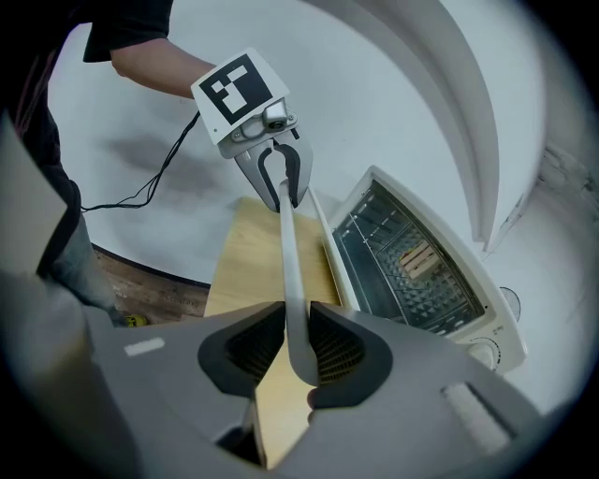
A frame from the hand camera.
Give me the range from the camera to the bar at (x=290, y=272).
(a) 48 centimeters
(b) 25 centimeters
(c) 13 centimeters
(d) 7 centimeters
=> (c)
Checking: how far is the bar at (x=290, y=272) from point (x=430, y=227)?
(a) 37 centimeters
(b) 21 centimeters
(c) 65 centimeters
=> (b)
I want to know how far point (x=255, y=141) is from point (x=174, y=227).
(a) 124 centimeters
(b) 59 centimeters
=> (b)
